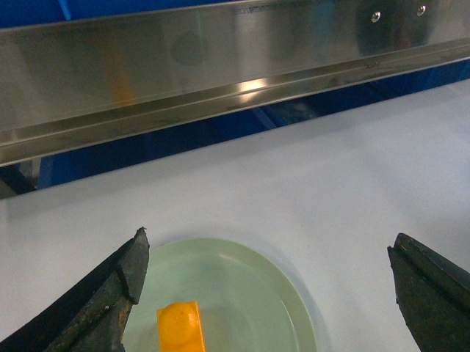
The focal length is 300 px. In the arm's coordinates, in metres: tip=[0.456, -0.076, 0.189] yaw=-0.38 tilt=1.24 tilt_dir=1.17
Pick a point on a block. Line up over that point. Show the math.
Block: pixel (181, 328)
Where the gripper would land: below the image
Error right in the image: about -0.046 m
Error up in the image: about 0.004 m
Image right, in the arm's axes = (cos(yaw), sin(yaw)) = (cos(-0.38), sin(-0.38)) = (0.929, -0.371)
Image up, in the arm's axes = (-sin(yaw), cos(yaw)) = (0.371, 0.929)
Move = error right * image right + error up * image up = -0.046 * (0.929, -0.371) + 0.004 * (0.371, 0.929) = (-0.041, 0.021) m
Goal = tip + move = (0.456, -0.076) + (-0.041, 0.021) = (0.415, -0.055) m
Length of the move = sqrt((-0.041)^2 + 0.021^2) = 0.046 m
Already lined up (within 0.02 m)? 0.046 >= 0.02, so no
